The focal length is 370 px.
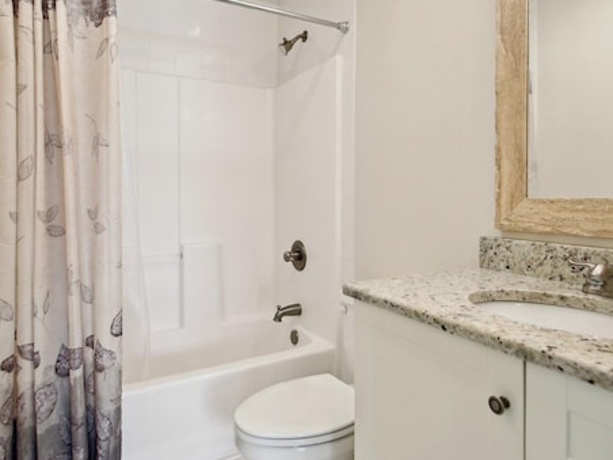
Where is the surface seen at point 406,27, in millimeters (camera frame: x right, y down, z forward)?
(382, -781, 1407)

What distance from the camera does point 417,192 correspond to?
1.40 m

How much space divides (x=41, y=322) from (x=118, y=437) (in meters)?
0.49

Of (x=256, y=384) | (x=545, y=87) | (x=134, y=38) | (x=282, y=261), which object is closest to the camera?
(x=545, y=87)

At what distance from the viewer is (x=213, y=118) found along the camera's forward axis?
2.20m

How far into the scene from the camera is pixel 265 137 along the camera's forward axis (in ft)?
7.78

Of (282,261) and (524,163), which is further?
(282,261)

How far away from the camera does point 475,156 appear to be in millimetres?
1189

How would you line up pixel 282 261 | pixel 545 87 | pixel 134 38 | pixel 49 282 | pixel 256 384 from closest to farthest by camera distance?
pixel 545 87 → pixel 49 282 → pixel 256 384 → pixel 134 38 → pixel 282 261

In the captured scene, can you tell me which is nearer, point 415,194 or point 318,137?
point 415,194

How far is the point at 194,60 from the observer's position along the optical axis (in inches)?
82.8

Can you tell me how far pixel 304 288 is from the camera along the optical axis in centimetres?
208

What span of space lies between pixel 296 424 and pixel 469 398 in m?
0.72

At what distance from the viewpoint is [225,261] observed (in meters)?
2.31

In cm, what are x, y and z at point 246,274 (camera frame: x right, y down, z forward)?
(-39, 28, 238)

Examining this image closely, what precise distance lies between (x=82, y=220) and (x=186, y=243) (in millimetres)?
939

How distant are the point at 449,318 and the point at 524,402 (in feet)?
0.53

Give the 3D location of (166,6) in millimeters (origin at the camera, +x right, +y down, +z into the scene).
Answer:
(-788, -1256, 1993)

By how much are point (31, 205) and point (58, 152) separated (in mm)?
193

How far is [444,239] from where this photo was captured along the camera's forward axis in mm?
1311

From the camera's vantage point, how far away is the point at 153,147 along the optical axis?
6.70ft

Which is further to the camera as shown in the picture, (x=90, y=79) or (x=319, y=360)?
(x=319, y=360)

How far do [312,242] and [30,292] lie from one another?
1239 mm
